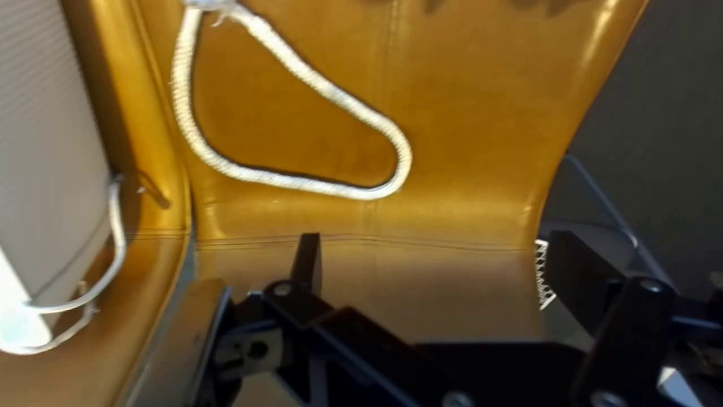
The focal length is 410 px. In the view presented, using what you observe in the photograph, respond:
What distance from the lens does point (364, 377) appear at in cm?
8.2

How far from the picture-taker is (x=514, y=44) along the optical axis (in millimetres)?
389

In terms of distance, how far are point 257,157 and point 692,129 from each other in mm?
1411

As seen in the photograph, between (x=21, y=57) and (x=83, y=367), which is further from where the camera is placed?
(x=83, y=367)

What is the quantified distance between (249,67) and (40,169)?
0.19 metres

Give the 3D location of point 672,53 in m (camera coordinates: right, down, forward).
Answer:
(0.859, -0.415, 1.144)

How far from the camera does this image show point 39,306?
1.142ft

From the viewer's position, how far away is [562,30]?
380mm

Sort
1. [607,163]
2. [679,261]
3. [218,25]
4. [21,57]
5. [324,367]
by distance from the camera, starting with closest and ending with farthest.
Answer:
[324,367] < [21,57] < [218,25] < [607,163] < [679,261]

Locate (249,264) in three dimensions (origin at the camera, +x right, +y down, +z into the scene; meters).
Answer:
(-0.129, 0.069, 0.479)

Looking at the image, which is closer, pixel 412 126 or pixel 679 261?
pixel 412 126

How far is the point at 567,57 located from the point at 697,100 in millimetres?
1158

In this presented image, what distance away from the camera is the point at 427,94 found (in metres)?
0.42

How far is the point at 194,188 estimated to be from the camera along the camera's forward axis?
1.543ft

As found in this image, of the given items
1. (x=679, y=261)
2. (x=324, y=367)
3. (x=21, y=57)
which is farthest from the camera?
(x=679, y=261)

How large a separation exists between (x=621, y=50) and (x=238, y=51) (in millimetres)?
358

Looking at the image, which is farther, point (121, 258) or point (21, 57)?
point (121, 258)

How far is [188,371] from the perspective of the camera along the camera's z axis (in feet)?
0.28

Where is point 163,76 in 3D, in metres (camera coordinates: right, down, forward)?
(-0.187, -0.121, 0.392)

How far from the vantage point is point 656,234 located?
59.68 inches

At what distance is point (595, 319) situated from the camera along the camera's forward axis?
0.13 m

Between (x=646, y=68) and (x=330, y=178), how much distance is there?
3.744 feet

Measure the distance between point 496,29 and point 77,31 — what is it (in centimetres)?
37.1
